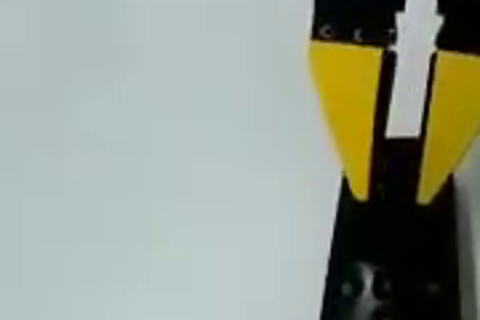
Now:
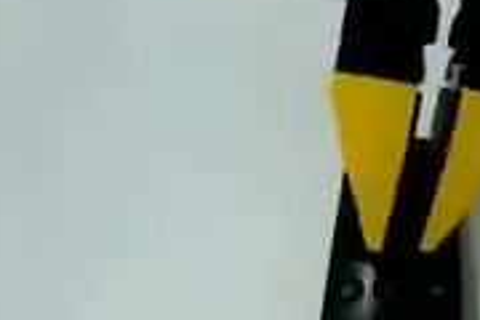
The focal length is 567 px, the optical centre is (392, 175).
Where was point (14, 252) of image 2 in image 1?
[17, 250]
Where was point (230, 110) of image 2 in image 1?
[233, 112]
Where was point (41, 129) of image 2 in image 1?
[44, 129]
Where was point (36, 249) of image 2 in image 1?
[39, 248]
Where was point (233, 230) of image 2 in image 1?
[236, 230]
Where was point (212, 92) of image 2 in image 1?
[214, 93]
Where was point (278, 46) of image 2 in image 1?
[280, 49]
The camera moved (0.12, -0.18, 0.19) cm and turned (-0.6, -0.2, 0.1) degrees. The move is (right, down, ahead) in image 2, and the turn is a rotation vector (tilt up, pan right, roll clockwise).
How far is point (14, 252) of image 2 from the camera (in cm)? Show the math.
In image 1: (17, 250)
Lens distortion: too large to triangulate
Estimated depth ~ 17.4 cm
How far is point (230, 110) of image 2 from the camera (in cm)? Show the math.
In image 1: (233, 112)
Lens distortion: too large to triangulate
Estimated depth ~ 23.6 cm
